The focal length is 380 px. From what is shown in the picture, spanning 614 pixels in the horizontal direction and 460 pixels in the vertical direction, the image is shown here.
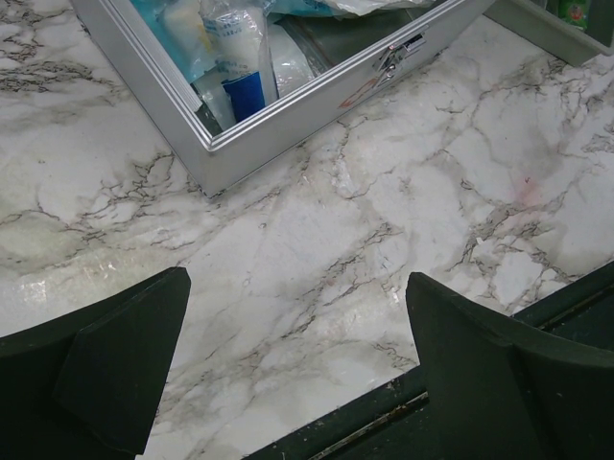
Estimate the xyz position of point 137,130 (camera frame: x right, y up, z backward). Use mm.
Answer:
(-124, 75, -269)

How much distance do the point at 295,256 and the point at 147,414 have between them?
183 millimetres

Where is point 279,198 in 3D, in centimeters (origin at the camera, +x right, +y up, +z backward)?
(-2.3, 2.8, -29.0)

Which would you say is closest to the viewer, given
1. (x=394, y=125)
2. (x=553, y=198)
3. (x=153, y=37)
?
(x=153, y=37)

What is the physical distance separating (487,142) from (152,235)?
0.302 metres

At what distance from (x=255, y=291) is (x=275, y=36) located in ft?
0.642

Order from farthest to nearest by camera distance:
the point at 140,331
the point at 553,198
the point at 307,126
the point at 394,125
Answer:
the point at 553,198, the point at 394,125, the point at 307,126, the point at 140,331

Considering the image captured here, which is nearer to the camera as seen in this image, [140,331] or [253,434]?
[140,331]

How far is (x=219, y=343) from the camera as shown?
267mm

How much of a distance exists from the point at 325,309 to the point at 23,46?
0.283 metres

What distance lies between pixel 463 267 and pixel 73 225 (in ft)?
1.001

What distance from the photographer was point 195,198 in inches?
10.80

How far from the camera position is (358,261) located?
0.988ft

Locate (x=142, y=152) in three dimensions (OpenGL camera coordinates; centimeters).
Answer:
(-12.0, 5.9, -26.8)

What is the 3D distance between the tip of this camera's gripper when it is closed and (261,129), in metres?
0.080

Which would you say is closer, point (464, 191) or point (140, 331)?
point (140, 331)

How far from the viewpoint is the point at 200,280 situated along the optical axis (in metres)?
0.268

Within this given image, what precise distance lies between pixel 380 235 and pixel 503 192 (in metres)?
0.133

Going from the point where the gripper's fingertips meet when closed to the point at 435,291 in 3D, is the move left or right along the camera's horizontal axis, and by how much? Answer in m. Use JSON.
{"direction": "right", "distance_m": 0.045}

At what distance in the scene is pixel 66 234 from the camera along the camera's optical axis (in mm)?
250

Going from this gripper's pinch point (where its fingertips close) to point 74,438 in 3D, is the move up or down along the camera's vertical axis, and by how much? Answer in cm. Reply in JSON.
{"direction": "down", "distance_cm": 2.5}

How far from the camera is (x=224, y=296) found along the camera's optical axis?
0.272m

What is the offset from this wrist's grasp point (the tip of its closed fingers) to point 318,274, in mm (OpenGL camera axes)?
(14, -12, -142)

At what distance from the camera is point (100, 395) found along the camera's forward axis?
0.089 m

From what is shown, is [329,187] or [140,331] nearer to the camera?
[140,331]

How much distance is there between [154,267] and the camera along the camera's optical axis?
0.860 ft

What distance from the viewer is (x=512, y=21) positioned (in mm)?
360
